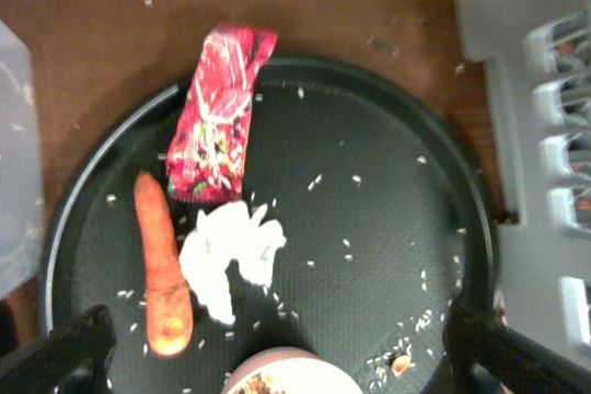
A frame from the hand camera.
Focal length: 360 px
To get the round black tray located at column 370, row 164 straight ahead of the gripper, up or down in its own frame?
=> Down
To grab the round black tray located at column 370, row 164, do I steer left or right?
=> Right
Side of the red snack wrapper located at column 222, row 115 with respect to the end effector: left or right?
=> Left
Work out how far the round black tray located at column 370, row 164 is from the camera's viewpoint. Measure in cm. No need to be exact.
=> 30 cm
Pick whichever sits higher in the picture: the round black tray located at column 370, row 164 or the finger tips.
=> The round black tray located at column 370, row 164
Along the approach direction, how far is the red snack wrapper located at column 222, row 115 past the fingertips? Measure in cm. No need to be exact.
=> 19 cm
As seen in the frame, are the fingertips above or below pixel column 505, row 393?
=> Above
